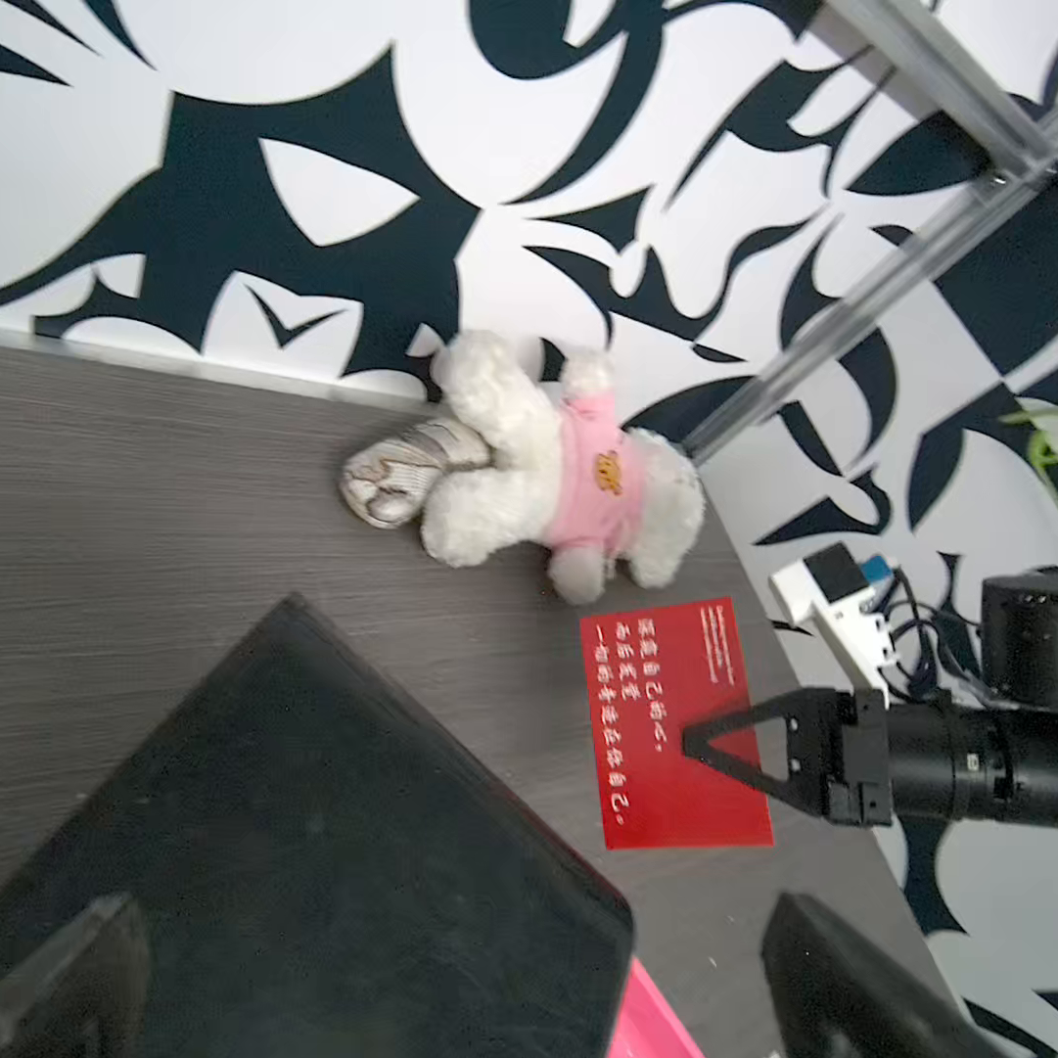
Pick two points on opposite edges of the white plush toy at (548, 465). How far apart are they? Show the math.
Physical size ≈ 29.4 cm
Edges: (416, 425), (703, 513)
Size in the image = √((703 − 416)² + (513 − 425)²) = 300 px
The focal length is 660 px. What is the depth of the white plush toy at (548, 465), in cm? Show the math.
Distance = focal length × physical size / size in the image = 660 × 29.4 / 300 = 64.7 cm
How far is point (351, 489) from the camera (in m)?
0.530
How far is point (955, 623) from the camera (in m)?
0.685
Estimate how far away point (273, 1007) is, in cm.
19.1
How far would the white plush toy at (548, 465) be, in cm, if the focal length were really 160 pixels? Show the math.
Distance = focal length × physical size / size in the image = 160 × 29.4 / 300 = 15.7 cm
